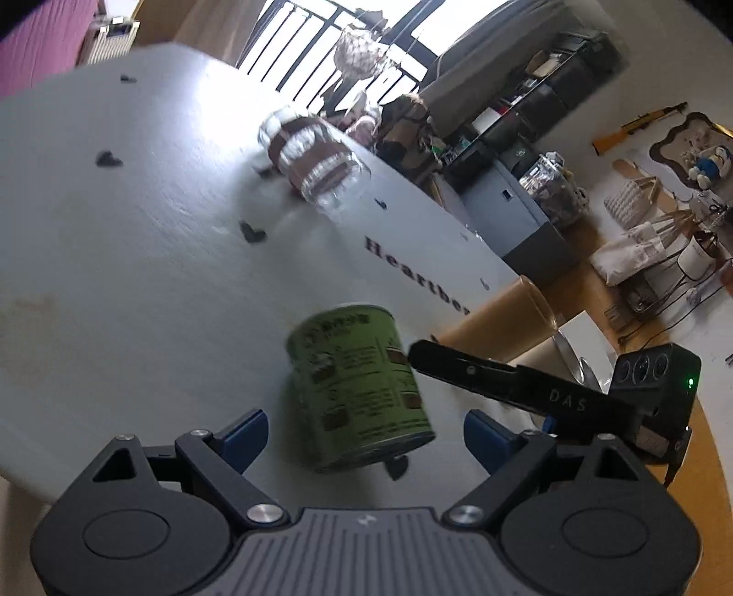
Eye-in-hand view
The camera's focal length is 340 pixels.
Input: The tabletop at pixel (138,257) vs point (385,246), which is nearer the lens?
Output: the tabletop at pixel (138,257)
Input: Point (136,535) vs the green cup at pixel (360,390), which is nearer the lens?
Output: point (136,535)
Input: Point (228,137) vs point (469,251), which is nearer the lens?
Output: point (228,137)
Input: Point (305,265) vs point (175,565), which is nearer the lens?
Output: point (175,565)
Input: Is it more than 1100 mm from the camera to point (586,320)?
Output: no
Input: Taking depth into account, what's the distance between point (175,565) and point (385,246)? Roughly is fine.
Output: approximately 409 mm
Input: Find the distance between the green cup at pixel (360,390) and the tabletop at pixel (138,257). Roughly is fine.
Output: approximately 171 mm
